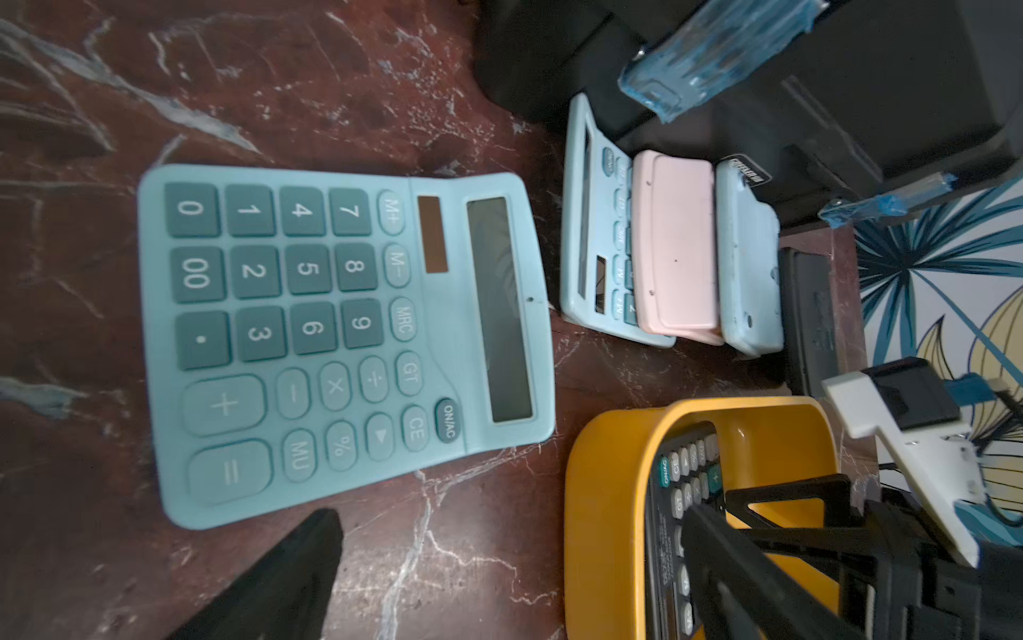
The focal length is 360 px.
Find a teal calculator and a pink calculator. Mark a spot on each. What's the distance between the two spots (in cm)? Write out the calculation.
Teal calculator: at (332, 333), depth ≈ 14.2 cm
Pink calculator: at (672, 244), depth ≈ 24.1 cm
Offset in the image plane ≈ 18.7 cm
Depth offset = 24.1 - 14.2 = 9.9 cm
Straight-line distance = sqrt(offset in the image plane^2 + depth offset^2) = sqrt(18.7^2 + 9.9^2) = 21.2 cm
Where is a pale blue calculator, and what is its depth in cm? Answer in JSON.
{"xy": [747, 261], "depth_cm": 24.9}
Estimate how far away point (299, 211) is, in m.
0.140
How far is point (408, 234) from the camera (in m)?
0.158
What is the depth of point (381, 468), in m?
0.146
